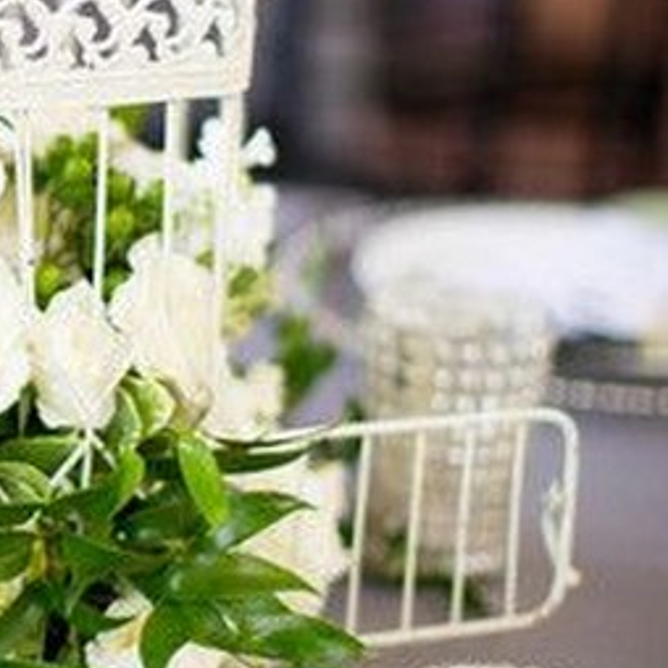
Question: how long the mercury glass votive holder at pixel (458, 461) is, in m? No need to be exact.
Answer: 0.09 m end to end.

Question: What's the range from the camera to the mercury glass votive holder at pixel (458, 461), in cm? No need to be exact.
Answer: 170 cm from the camera.

